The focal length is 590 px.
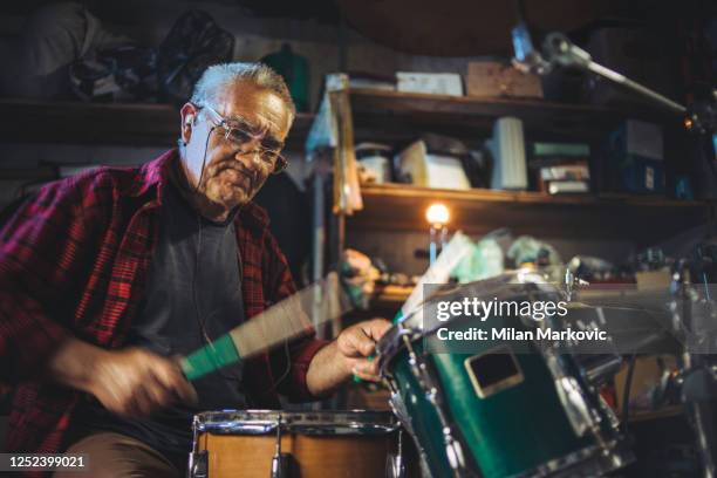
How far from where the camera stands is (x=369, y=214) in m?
2.95

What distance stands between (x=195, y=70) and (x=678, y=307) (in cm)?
224

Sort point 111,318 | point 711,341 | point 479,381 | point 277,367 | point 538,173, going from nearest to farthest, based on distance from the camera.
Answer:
point 479,381, point 711,341, point 111,318, point 277,367, point 538,173

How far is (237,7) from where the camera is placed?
329 centimetres

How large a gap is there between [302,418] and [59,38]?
92.6 inches

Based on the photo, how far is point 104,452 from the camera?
1.28 m

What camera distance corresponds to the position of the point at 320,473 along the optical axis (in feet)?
4.17

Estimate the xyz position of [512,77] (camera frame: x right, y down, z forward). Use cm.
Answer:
(76, -79, 289)

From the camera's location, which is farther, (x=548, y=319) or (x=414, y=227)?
(x=414, y=227)

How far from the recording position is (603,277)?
99.7 inches

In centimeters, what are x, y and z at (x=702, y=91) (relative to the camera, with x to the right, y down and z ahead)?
(92, -39, 157)

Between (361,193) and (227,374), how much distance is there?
1.17 m

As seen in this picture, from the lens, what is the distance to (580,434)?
1.00m

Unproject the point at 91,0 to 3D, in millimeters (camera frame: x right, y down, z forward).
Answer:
(-1404, -1256, 3088)

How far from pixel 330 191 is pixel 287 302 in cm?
96

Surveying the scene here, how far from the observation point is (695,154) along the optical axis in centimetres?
285

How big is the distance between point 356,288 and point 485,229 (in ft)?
3.10

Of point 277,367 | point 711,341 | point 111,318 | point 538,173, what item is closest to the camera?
point 711,341

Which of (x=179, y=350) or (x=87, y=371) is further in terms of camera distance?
(x=179, y=350)

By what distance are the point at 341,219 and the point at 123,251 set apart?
3.76 feet

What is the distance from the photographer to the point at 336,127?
258cm

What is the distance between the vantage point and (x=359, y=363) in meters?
1.58

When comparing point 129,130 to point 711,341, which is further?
point 129,130
